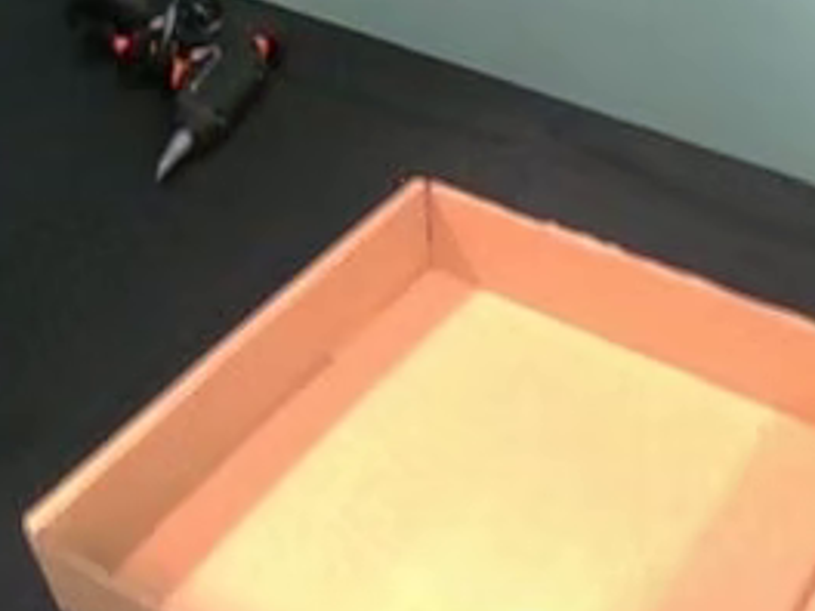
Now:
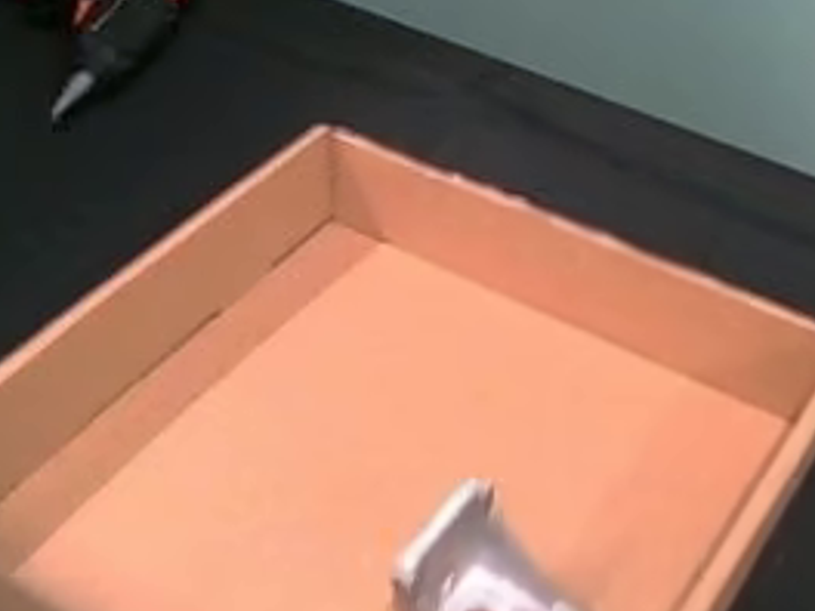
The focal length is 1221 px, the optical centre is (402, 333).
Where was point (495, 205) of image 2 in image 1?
[589, 251]
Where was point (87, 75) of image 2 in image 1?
[187, 134]
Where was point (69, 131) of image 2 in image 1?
[173, 188]
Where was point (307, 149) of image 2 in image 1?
[406, 203]
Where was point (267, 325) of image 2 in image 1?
[374, 371]
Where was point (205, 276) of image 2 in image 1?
[316, 326]
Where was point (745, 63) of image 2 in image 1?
[806, 91]
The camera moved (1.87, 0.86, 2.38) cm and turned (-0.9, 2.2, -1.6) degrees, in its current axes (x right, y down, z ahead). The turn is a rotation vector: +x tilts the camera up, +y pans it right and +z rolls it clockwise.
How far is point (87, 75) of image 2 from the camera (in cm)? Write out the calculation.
Match in image 1: (187, 134)
Lens distortion: small
With the camera's turn undone = (187, 134) rotated by (0.9, -2.2, 1.6) degrees = (144, 106)
Shift in x = 144 - 87 = 57 px
Pixels from centre = 144 - 402 = -258 px
Depth = (focal length · move right - pixels from centre · move ahead) / shift = (1221 · 1.87 - (-258) · 2.38) / 57 = (2283.27 - (-614.04)) / 57 = 2897.31 / 57 = 50.8 cm
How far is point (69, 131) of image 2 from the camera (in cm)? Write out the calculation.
Match in image 1: (173, 188)
Lens distortion: small
With the camera's turn undone = (173, 188) rotated by (0.9, -2.2, 1.6) degrees = (128, 160)
Shift in x = 128 - 69 = 59 px
Pixels from centre = 128 - 402 = -274 px
Depth = (focal length · move right - pixels from centre · move ahead) / shift = (1221 · 1.87 - (-274) · 2.38) / 59 = (2283.27 - (-652.12)) / 59 = 2935.39 / 59 = 49.8 cm
